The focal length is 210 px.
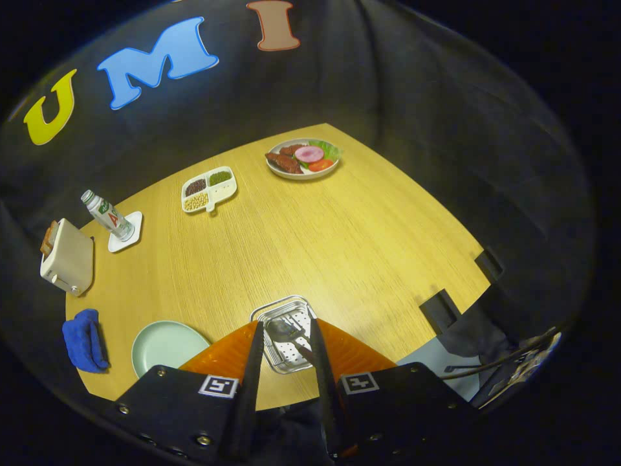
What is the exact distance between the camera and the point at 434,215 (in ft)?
1.396

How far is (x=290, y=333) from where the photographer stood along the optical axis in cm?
27.7

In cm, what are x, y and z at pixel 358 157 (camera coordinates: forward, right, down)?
(57.8, 15.0, -25.8)

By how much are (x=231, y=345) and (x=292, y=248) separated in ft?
0.981

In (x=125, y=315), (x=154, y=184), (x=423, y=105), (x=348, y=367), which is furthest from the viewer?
(x=154, y=184)

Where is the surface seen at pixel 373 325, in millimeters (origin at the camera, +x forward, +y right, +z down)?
(286, 103, 163)

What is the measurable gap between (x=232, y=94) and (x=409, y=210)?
59.8 centimetres

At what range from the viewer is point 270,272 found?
0.361 metres

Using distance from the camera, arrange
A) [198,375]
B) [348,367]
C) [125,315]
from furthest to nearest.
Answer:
[125,315], [348,367], [198,375]

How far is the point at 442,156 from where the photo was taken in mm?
529

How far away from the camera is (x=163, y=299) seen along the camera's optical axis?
1.054 ft

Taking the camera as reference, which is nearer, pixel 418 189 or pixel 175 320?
pixel 175 320

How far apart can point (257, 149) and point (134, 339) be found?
71.4 cm

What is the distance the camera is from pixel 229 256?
388 millimetres

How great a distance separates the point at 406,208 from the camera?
0.444 m

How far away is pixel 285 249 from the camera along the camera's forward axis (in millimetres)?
393

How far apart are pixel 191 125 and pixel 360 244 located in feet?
1.949

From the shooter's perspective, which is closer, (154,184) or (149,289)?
(149,289)

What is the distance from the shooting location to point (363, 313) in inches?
11.85

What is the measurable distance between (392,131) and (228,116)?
568 mm

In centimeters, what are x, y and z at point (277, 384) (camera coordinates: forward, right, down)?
(22.5, -4.0, 25.9)

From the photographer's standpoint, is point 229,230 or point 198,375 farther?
point 229,230

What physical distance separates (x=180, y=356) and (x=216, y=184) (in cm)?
48.8
